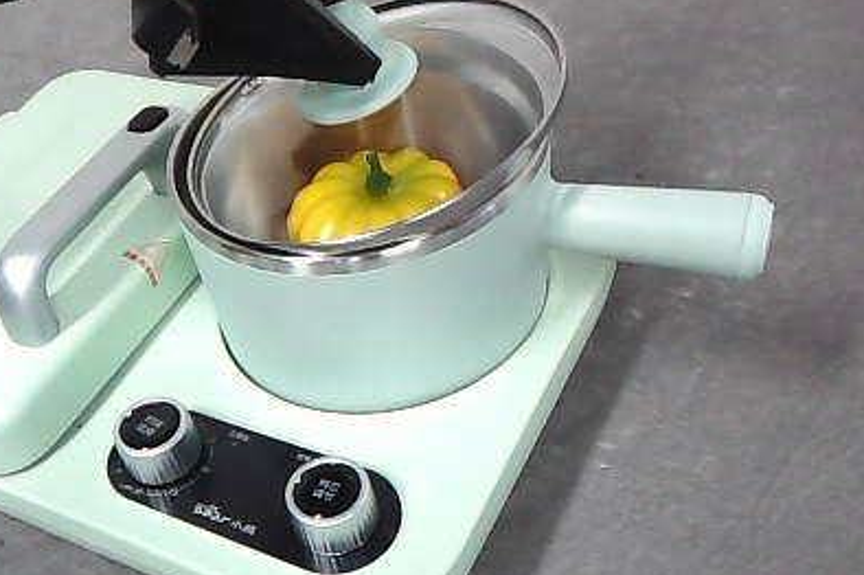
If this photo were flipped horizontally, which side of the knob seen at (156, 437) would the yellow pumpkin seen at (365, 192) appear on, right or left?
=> Left
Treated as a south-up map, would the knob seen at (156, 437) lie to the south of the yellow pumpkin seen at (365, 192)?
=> No
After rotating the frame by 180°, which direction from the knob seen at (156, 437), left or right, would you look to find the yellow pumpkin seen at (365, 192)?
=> Left
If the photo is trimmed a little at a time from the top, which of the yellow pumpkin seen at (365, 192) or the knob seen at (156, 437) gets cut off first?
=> The yellow pumpkin
